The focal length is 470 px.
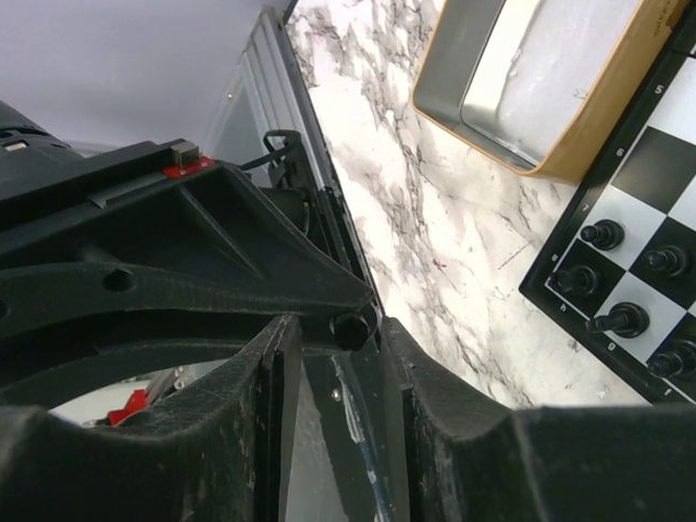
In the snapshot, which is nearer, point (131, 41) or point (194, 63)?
point (131, 41)

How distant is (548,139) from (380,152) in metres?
0.165

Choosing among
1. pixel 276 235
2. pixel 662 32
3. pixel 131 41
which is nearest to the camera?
pixel 276 235

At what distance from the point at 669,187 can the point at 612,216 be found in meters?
0.028

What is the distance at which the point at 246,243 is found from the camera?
173 mm

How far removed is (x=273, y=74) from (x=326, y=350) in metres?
0.495

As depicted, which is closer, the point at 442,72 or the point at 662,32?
the point at 662,32

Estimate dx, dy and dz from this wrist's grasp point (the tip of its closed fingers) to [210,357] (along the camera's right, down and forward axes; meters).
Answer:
(-0.047, 0.015, 0.021)

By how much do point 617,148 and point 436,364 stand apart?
194 mm

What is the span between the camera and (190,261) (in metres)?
0.162

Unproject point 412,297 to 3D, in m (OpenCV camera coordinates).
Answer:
(0.052, 0.029, 0.381)

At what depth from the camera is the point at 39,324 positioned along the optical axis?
14.1 cm

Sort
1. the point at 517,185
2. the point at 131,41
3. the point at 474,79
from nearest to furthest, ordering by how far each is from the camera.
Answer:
the point at 517,185
the point at 474,79
the point at 131,41

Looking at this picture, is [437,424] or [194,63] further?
[194,63]

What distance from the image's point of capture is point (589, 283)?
240 mm

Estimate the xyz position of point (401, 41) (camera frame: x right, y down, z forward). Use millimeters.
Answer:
(45, -181, 390)

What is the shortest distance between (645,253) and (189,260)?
206 mm

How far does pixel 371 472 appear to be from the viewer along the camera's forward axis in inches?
16.52

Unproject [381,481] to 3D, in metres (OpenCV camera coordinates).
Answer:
(0.029, 0.193, 0.410)

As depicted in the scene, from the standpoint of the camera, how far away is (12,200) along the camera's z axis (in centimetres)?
14.4

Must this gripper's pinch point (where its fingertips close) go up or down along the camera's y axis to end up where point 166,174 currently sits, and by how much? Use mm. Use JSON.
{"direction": "up", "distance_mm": 52}

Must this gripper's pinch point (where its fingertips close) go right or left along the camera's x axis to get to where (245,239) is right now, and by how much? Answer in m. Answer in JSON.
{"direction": "left", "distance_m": 0.035}

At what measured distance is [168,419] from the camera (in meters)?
0.068

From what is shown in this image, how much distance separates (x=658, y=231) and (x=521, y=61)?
0.139m

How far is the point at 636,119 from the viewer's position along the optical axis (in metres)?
0.225

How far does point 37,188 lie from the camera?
149 millimetres

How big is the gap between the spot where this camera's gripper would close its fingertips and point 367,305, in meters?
0.021
